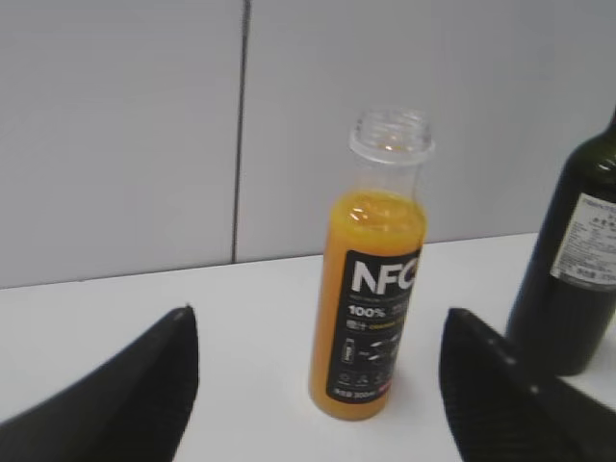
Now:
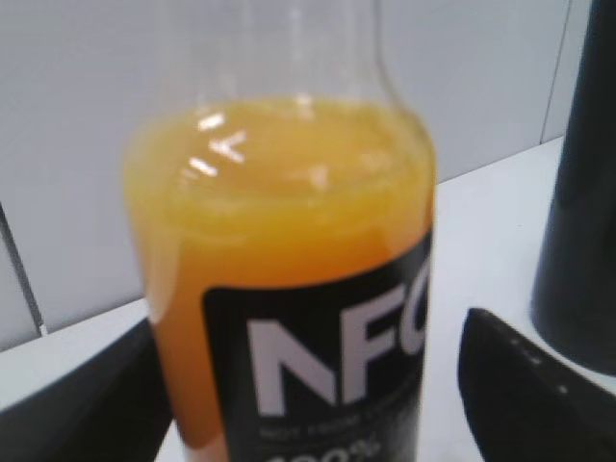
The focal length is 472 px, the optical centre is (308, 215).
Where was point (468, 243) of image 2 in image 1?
[489, 279]
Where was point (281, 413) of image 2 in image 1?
[358, 290]
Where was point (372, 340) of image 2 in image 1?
[388, 277]
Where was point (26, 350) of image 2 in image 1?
[229, 268]
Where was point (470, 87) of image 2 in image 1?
[528, 175]
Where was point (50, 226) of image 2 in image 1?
[254, 209]
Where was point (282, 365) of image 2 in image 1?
[362, 276]
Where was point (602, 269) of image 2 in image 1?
[538, 304]
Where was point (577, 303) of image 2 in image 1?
[525, 321]
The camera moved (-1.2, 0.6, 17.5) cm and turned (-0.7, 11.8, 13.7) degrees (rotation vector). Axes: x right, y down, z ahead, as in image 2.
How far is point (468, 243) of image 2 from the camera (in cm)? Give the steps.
Match in image 1: (489, 279)
Lens distortion: small
With the camera's turn undone = (489, 279) rotated by (0.7, -11.8, -13.7) degrees = (394, 239)
Disparity in x = 394 - 468 = -74 px
Pixels from centre = 394 - 308 = 86 px
Depth = (focal length * move right - pixels from centre * move ahead) / disparity = (472 * (-1.2) - 86 * 17.5) / (-74) = (-566.4 - 1505) / (-74) = -2071.4 / (-74) = 28.0 cm
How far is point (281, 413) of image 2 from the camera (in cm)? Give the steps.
Match in image 1: (358, 290)
Lens distortion: small
With the camera's turn undone = (358, 290) rotated by (0.7, -11.8, -13.7) degrees = (277, 282)
Disparity in y = 282 - 413 = -131 px
Pixels from centre = 282 - 215 = 67 px
Depth = (focal length * move down - pixels from centre * move ahead) / disparity = (472 * 0.6 - 67 * 17.5) / (-131) = (283.2 - 1172.5) / (-131) = -889.3 / (-131) = 6.8 cm
